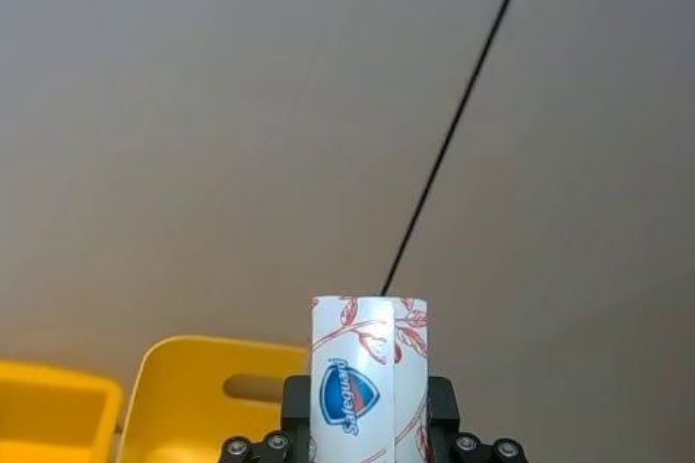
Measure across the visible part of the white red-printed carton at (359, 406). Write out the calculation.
Real span ≈ 3.2 cm
Edge pixels: (310, 406), (427, 406)
Span in the image = 427 - 310 = 117 px
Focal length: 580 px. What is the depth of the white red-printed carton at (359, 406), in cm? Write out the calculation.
Distance = focal length × real span / span in the image = 580 × 3.2 / 117 = 15.9 cm
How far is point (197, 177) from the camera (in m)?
0.344
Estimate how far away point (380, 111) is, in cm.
33.0
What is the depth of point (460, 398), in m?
0.485
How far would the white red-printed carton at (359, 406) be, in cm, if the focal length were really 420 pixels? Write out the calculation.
Distance = focal length × real span / span in the image = 420 × 3.2 / 117 = 11.5 cm
